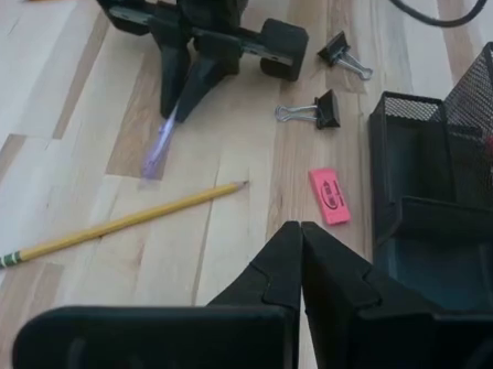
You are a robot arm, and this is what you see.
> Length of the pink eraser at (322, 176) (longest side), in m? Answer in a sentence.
The longest visible dimension of the pink eraser at (322, 176) is 0.047 m.
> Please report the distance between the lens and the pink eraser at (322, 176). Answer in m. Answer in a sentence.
The z-distance from the camera to the pink eraser at (322, 176) is 0.297 m.
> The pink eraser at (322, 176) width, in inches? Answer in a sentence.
The span of the pink eraser at (322, 176) from edge to edge is 0.9 in.
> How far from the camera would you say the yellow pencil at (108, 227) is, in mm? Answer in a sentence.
Relative to the camera, the yellow pencil at (108, 227) sits at a depth of 265 mm.
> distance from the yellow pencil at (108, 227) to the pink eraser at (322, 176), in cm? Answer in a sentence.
The Euclidean distance from the yellow pencil at (108, 227) to the pink eraser at (322, 176) measures 17.0 cm.
